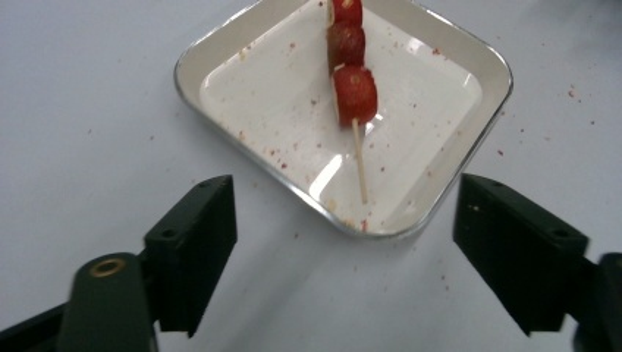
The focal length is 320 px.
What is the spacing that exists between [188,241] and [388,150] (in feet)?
0.421

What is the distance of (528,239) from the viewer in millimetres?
71

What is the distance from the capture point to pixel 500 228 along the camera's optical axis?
0.261 ft

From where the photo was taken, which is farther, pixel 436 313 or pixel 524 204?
pixel 436 313

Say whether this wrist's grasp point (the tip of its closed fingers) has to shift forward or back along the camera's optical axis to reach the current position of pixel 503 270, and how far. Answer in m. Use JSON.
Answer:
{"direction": "back", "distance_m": 0.034}

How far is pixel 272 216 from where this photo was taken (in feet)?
0.507

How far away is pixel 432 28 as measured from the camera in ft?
0.669

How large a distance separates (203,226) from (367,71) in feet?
0.422

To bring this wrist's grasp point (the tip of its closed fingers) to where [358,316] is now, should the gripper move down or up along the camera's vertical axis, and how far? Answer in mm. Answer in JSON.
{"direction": "down", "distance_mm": 54}

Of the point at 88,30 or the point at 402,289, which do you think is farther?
the point at 88,30

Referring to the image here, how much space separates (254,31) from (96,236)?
14.3 cm

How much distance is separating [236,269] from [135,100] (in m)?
0.111

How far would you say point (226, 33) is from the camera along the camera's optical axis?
0.184 meters

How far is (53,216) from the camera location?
146 mm

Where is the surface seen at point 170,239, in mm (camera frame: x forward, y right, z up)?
(64, -28, -13)

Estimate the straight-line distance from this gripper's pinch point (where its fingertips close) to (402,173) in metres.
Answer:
0.067

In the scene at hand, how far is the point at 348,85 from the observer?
6.40 inches

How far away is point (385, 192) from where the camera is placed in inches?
6.38

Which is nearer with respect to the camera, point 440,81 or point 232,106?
point 232,106

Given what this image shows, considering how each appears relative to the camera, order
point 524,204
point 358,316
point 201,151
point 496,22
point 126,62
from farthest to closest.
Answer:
point 496,22, point 126,62, point 201,151, point 358,316, point 524,204

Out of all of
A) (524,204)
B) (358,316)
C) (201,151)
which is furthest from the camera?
(201,151)

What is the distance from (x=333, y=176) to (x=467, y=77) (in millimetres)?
115

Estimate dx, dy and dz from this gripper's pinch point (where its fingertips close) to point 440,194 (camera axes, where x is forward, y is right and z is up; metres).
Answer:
(0.033, 0.050, -0.001)

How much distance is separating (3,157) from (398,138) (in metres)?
0.201

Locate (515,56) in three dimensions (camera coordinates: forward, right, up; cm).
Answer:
(21.8, 14.1, 8.3)

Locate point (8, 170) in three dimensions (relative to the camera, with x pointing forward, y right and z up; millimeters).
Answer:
(154, -147, 3)

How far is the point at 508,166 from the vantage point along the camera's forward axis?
7.03 inches
